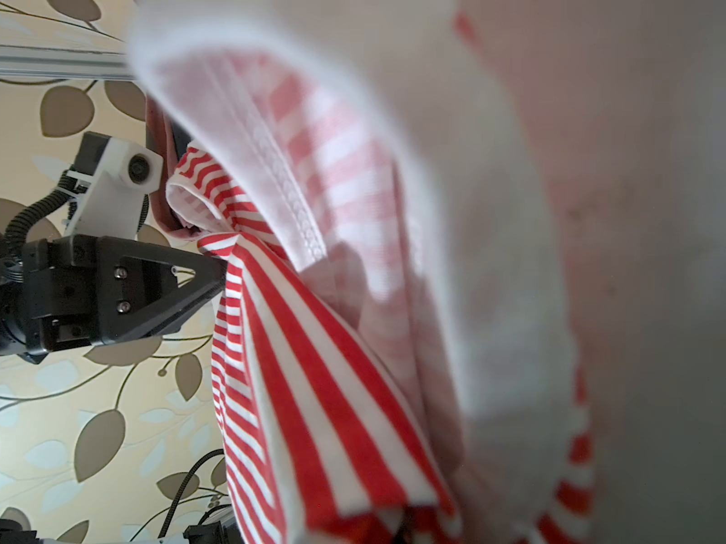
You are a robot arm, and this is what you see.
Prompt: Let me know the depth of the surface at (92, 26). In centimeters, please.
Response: 42.9 cm

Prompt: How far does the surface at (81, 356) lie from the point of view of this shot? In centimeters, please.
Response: 59.2 cm

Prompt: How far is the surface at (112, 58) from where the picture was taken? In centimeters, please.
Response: 51.6 cm

